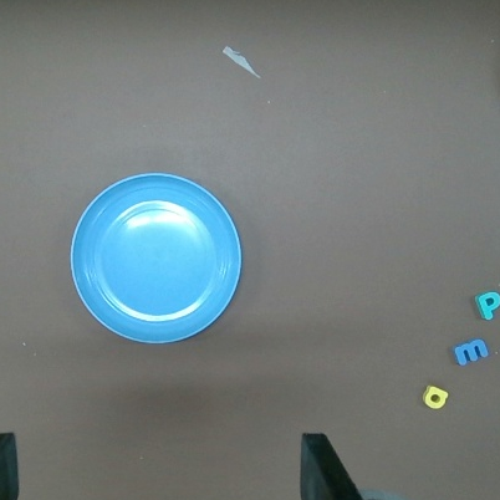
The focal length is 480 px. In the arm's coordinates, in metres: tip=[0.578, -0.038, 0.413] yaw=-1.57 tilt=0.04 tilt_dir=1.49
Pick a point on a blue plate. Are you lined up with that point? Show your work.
Blue plate: at (154, 250)
Where the gripper would land: (194, 284)
Offset right in the picture ≈ -0.047 m
Offset up in the picture ≈ 0.041 m
Picture right, in the arm's axes = (cos(yaw), sin(yaw)) = (cos(-1.57), sin(-1.57)) = (0.001, -1.000)
Picture up, in the arm's axes = (-sin(yaw), cos(yaw)) = (1.000, 0.001)
Move = offset right · picture right + offset up · picture up = -0.047 · (0.001, -1.000) + 0.041 · (1.000, 0.001) = (0.041, 0.047) m
Target = tip + move = (0.578, -0.038) + (0.041, 0.047) = (0.619, 0.009) m
Distance to move = √(0.041² + 0.047²) = 0.062 m
Lined up (within 0.02 m)? 0.062 ≥ 0.02, so no
